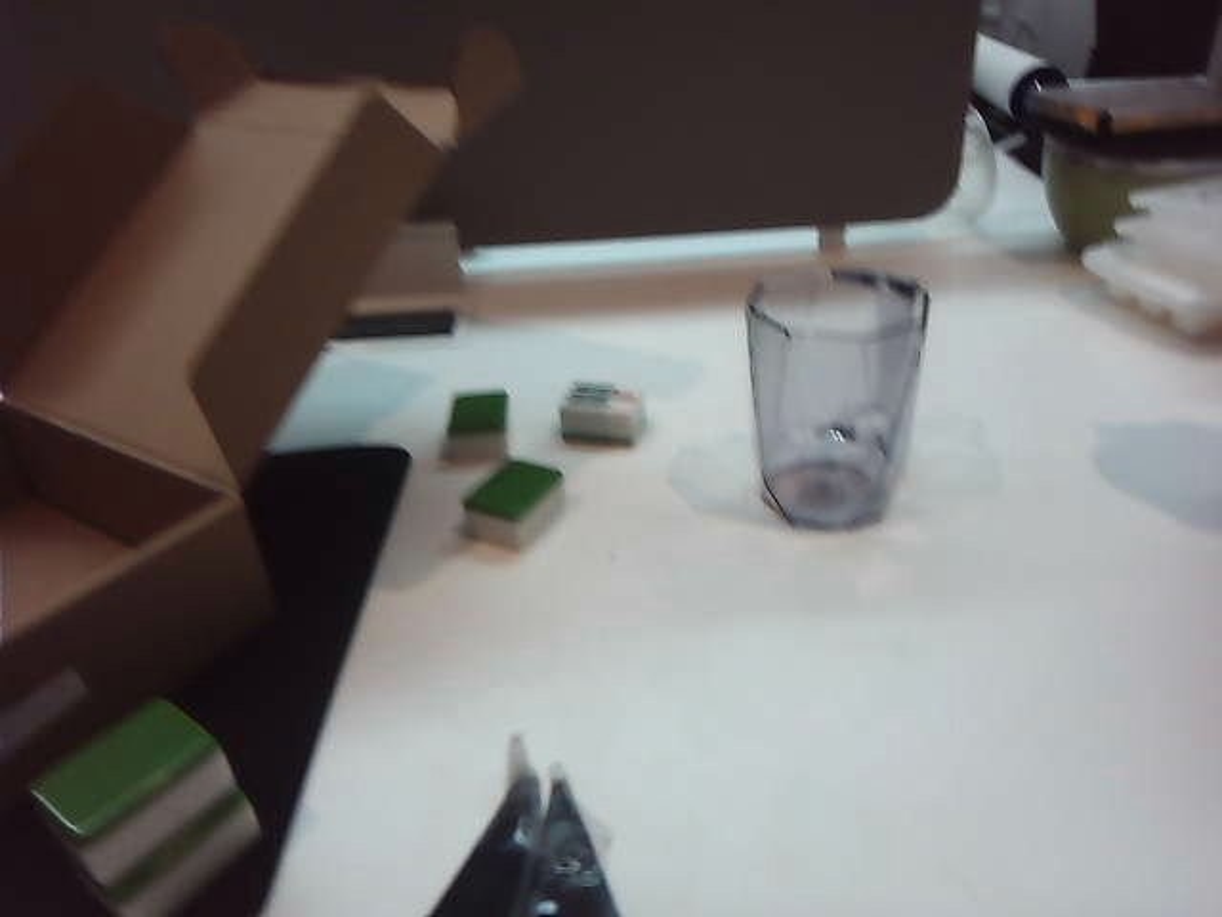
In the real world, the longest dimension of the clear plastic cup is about 0.12 metres.
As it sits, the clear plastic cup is 0.11 metres tall.
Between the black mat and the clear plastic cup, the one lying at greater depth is the black mat.
